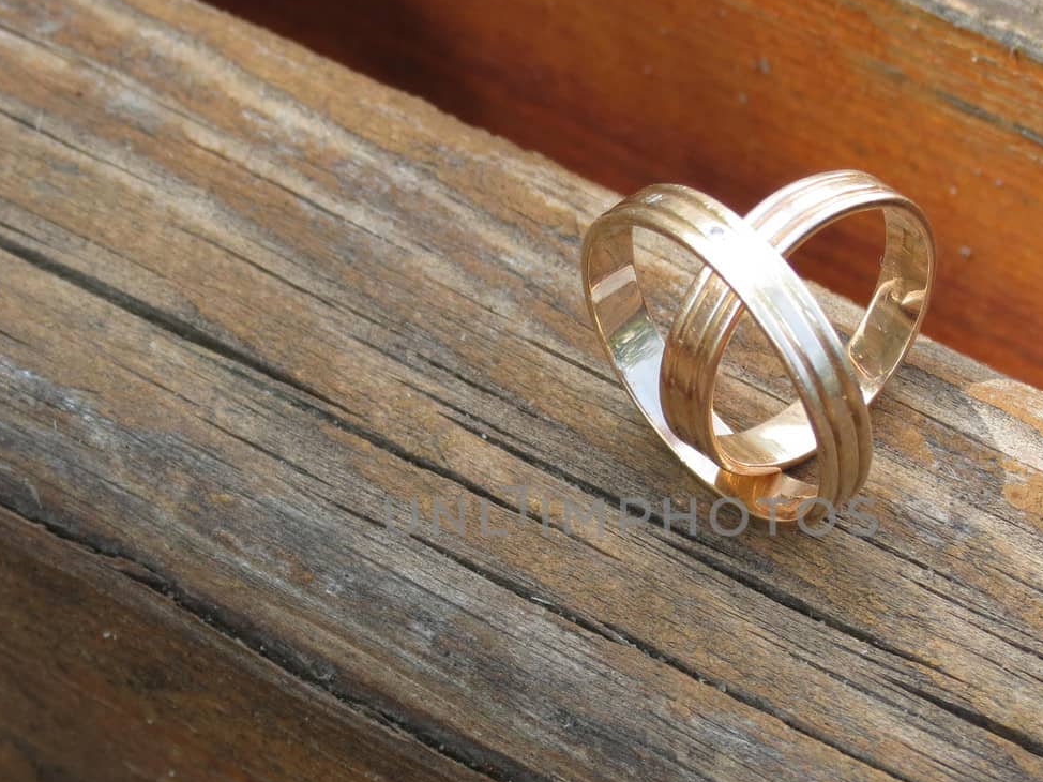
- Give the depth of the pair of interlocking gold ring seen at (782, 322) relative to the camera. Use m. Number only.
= 0.124
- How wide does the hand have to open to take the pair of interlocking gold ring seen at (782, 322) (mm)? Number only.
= 20
